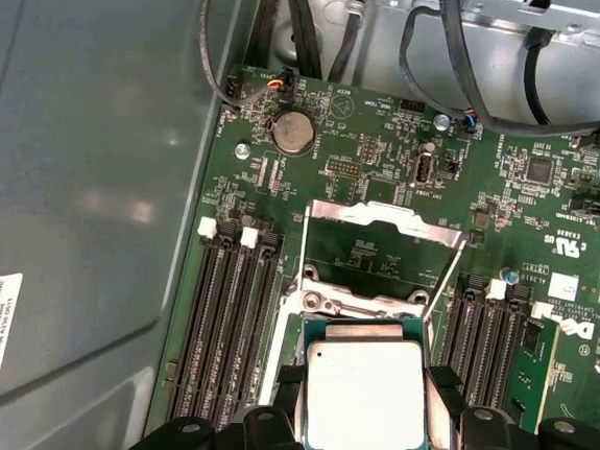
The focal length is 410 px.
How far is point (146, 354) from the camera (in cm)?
19.1
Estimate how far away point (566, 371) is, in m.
0.196
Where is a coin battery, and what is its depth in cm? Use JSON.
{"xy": [293, 132], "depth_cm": 20.2}
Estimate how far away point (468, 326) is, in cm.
19.6
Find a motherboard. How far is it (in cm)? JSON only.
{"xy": [522, 211], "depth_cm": 20.1}
